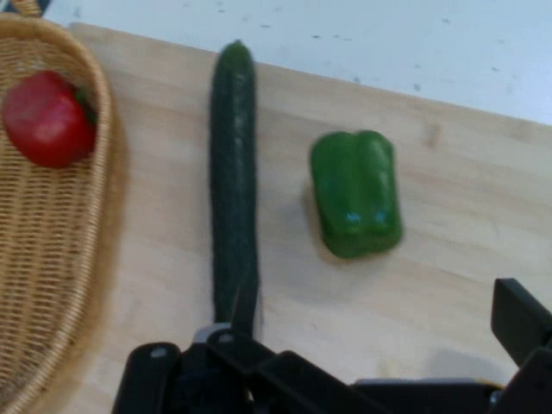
the pepper at pixel (x=356, y=192) depth estimate:
354 mm
pixel of the cucumber:
(x=234, y=182)
the basket wall at pixel (x=51, y=260) or pixel (x=109, y=57) farther away:
pixel (x=109, y=57)
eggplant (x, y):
not found
